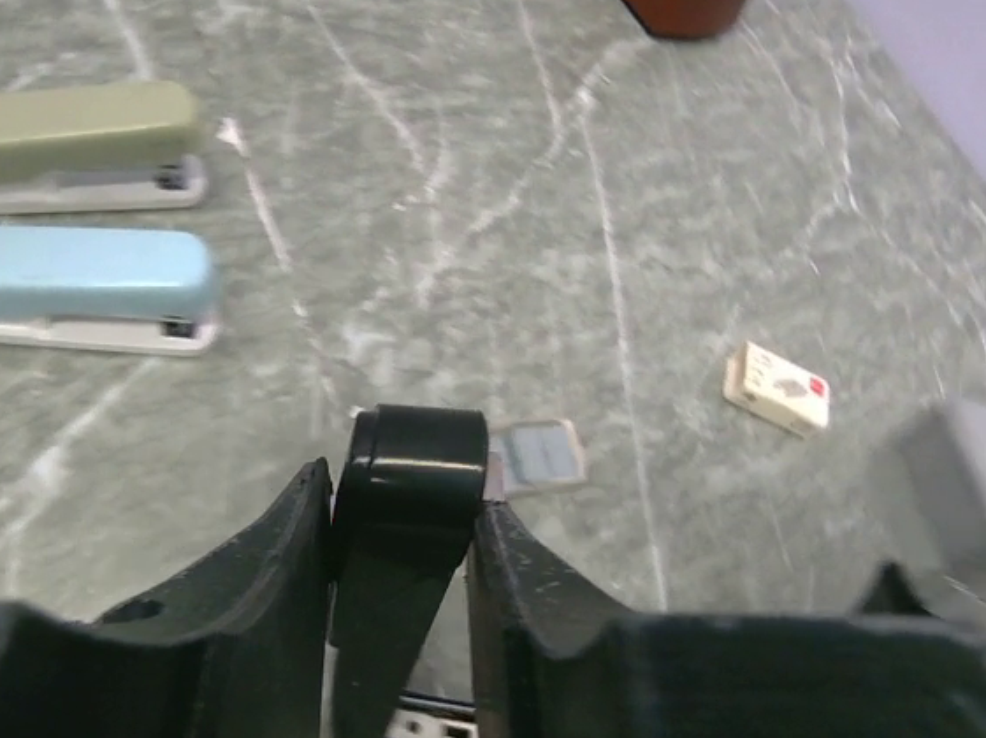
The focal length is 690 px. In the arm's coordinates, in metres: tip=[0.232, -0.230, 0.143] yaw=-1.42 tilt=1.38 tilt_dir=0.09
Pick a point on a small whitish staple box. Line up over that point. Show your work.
Small whitish staple box: pixel (775, 389)
Going straight down, the gripper lands at: (411, 492)
Gap right in the image ≈ 0.230 m
Gap up in the image ≈ 0.130 m
Image right, in the arm's axes = (cos(yaw), sin(yaw)) = (cos(-1.42), sin(-1.42)) = (0.150, -0.989)
Image up, in the arm's axes = (-sin(yaw), cos(yaw)) = (0.989, 0.150)
Move = gap right · image right + gap up · image up = 0.230 · (0.150, -0.989) + 0.130 · (0.989, 0.150) = (0.163, -0.208) m
Target = tip + move = (0.232, -0.230) + (0.163, -0.208) = (0.395, -0.438) m
Distance to move = √(0.163² + (-0.208)²) = 0.264 m
Already lined up (within 0.02 m)? 0.264 ≥ 0.02, so no
